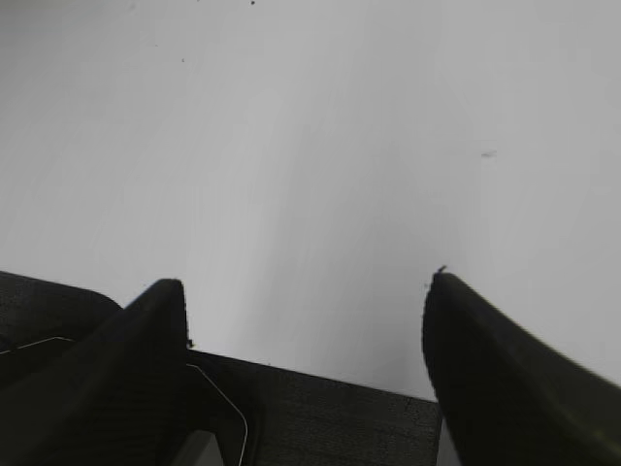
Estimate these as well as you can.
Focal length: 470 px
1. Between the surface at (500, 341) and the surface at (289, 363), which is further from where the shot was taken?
The surface at (289, 363)
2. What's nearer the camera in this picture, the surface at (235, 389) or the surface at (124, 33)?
The surface at (124, 33)
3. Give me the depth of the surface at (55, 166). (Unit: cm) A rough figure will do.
Around 34 cm
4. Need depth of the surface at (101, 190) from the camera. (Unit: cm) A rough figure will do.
Around 34 cm
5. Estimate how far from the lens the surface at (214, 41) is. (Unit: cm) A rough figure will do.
Around 37 cm
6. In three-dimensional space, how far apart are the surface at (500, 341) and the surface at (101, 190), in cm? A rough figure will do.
Around 32 cm
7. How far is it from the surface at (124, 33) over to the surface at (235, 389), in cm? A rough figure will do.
Around 89 cm
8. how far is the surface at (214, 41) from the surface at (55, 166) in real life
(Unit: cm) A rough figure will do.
Around 15 cm
